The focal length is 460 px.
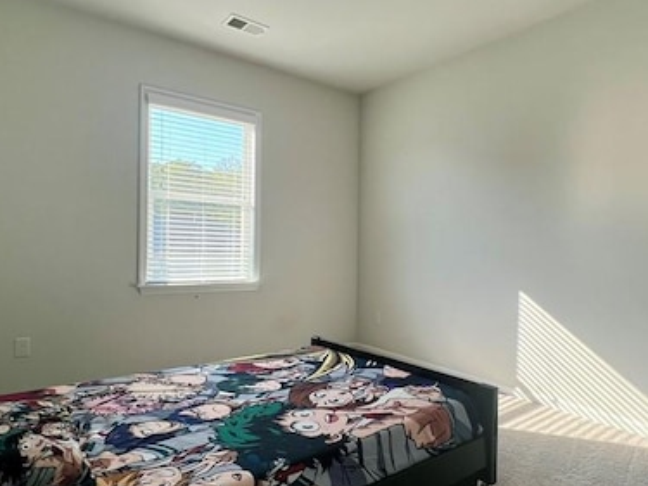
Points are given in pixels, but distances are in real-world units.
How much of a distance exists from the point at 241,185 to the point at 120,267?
1.18 m

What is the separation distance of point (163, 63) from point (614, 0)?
320 cm

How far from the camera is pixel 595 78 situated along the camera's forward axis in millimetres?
2913

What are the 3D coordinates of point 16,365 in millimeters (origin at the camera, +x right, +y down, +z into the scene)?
(-1991, 813, 3189)

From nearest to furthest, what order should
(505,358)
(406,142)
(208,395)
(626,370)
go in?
1. (208,395)
2. (626,370)
3. (505,358)
4. (406,142)

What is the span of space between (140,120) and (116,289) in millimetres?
1274

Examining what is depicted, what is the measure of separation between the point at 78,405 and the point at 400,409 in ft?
4.63

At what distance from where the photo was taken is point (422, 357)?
4131mm

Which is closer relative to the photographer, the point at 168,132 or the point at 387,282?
the point at 168,132

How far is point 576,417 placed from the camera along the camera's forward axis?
2.93 meters

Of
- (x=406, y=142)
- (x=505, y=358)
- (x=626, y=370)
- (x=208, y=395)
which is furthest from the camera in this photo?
(x=406, y=142)

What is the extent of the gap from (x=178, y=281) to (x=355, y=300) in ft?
6.06

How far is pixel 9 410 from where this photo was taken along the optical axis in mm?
1877

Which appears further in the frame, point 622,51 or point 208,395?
point 622,51

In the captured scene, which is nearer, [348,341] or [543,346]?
[543,346]

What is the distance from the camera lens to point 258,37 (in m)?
3.65

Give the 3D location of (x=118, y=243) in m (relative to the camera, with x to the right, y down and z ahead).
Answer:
(-1.49, 0.01, 3.54)

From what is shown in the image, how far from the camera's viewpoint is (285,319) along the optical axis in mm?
4349

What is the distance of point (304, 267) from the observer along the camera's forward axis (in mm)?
4468

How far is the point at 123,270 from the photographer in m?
3.56

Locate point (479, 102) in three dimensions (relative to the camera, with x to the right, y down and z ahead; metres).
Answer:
(1.28, -1.13, 3.67)

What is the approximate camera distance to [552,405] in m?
3.12

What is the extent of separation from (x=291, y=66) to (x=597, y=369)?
11.3 ft
